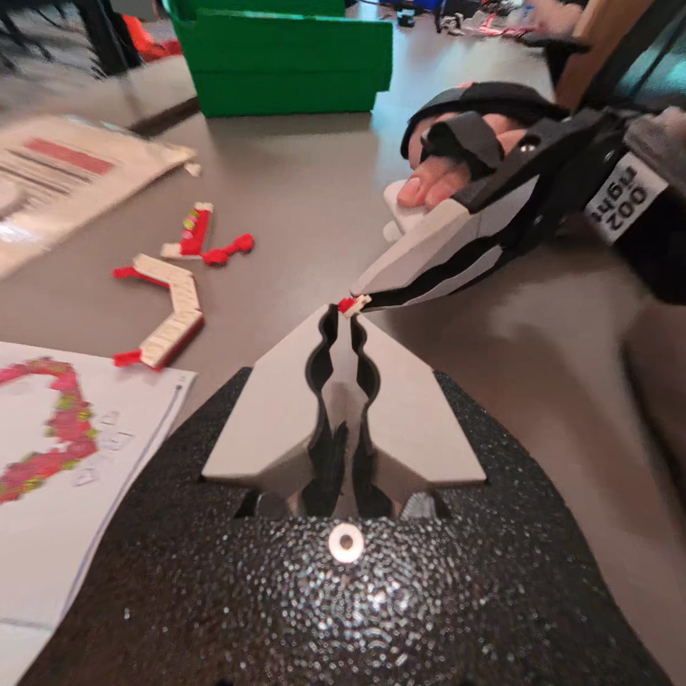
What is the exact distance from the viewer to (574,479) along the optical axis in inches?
6.93

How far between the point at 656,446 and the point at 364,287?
22.6 centimetres

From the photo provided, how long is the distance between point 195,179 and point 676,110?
0.502 metres

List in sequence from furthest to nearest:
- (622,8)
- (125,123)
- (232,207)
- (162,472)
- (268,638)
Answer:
(622,8)
(125,123)
(232,207)
(162,472)
(268,638)

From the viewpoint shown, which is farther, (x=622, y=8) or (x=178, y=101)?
(x=622, y=8)

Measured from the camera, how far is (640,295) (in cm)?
27.7

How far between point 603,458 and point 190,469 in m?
0.239

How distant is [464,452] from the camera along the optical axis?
0.227 ft

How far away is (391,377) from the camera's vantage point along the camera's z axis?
0.302 feet

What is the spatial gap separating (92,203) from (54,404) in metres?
0.215

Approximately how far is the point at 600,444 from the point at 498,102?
21.9 cm

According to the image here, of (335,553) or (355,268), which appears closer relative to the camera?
(335,553)

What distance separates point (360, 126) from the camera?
1.444 feet

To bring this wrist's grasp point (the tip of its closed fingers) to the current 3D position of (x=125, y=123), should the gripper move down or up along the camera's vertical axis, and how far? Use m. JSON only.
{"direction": "up", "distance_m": 0.275}

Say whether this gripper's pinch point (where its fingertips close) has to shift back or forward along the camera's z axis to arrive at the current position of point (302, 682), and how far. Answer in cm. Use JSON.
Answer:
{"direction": "back", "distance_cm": 11.6}

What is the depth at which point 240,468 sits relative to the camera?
0.214 ft

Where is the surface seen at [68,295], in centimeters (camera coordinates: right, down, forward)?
(-20.7, -3.6, 21.7)

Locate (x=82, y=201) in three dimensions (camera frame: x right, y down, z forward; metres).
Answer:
(-0.253, -0.137, 0.279)

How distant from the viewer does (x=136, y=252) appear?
0.819 ft

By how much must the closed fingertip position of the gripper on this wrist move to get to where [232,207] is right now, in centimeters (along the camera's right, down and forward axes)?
(-11.5, -12.5, 14.6)

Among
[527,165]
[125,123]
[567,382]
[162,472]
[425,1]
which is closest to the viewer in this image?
[162,472]

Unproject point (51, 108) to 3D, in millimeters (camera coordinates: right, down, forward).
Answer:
(-388, -312, 383)

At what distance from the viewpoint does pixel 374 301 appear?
0.498 feet

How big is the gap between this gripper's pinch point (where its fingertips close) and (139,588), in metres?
0.124

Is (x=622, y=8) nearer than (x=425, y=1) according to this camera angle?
Yes

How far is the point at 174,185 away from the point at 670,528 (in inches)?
19.06

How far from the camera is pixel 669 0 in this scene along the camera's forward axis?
2.845ft
